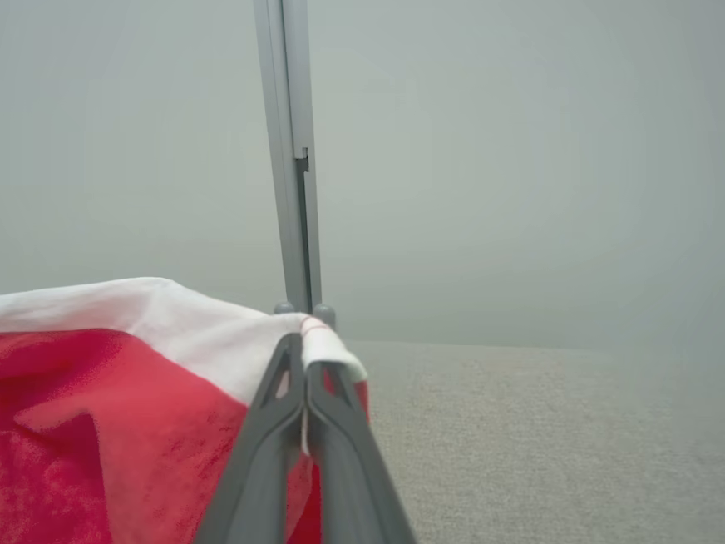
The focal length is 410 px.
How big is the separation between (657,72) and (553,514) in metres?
0.55

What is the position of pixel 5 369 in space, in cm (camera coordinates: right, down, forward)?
(-13.7, 3.7, 13.5)

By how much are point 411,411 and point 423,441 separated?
3.1cm

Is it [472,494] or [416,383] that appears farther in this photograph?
[416,383]

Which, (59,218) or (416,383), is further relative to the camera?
(59,218)

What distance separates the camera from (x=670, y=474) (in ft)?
0.86

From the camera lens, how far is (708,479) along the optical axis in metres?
0.26

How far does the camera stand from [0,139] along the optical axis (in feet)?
2.07

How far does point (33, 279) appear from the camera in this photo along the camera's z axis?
735mm

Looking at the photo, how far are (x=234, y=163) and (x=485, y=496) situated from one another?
1.862 feet

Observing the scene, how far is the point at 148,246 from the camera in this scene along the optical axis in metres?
0.70

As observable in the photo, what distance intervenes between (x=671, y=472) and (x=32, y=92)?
89.5cm

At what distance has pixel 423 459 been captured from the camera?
0.857 feet

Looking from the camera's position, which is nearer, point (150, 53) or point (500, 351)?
point (500, 351)

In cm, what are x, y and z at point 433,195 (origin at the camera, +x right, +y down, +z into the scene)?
(10.0, -11.0, 63.5)

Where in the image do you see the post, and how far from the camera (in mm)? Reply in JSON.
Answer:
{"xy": [287, 138], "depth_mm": 621}

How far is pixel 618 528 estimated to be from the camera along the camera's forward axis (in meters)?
0.23

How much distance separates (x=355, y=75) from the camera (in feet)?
1.89
